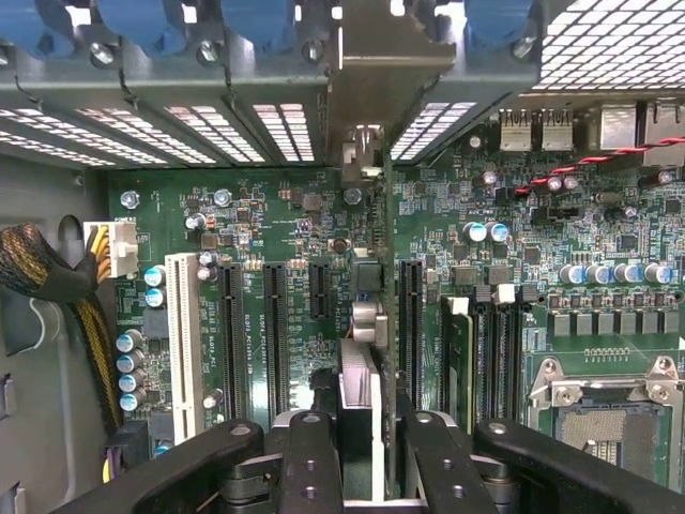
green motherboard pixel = (268, 230)
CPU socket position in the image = (605, 418)
